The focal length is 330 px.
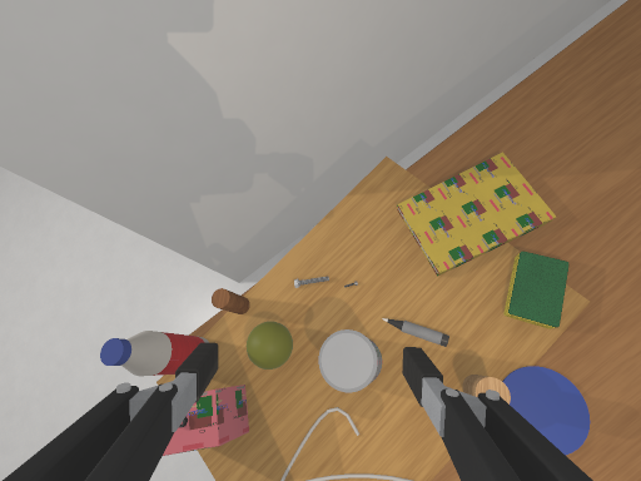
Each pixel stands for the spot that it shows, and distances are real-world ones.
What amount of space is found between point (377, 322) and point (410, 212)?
0.176 metres

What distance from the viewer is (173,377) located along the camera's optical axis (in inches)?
20.88

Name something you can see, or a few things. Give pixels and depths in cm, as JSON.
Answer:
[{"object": "bolt", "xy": [309, 281], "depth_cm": 52.4}, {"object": "cylinder", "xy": [483, 385], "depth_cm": 36.6}, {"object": "bottle", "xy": [149, 352], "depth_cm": 40.6}, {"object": "ball", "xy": [269, 345], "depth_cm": 44.9}, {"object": "marker", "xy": [420, 332], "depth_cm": 45.8}, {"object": "can", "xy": [349, 361], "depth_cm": 36.6}]

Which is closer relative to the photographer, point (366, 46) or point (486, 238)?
point (486, 238)

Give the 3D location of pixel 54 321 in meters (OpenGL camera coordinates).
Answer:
(-1.082, -0.328, -1.353)

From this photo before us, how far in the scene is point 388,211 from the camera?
545mm

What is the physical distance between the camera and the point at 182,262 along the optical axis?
131.4 centimetres

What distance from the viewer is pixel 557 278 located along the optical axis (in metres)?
0.433

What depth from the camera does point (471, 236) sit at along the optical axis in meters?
0.485

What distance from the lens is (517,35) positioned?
107.8 cm

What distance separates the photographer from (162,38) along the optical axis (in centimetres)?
49.2

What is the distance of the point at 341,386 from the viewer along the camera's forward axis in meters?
0.359

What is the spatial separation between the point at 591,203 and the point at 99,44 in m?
0.726

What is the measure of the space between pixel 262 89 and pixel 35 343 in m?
1.423

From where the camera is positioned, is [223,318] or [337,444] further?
[223,318]

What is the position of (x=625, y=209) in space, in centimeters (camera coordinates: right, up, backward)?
(43.0, 4.3, -46.9)

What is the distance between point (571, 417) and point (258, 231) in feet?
2.778

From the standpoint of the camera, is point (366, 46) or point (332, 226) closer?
point (332, 226)
